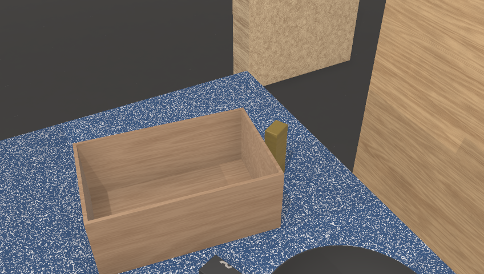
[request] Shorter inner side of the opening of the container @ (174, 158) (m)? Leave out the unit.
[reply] 0.117
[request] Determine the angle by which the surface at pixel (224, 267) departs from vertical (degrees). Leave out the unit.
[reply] 90
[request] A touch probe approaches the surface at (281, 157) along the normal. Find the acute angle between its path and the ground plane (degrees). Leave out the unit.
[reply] 0
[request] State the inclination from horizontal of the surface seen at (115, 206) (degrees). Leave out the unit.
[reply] 0
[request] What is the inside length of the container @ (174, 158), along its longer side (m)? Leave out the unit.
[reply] 0.194
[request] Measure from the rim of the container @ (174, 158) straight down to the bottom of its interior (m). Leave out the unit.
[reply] 0.080
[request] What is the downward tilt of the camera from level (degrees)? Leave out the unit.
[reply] 39
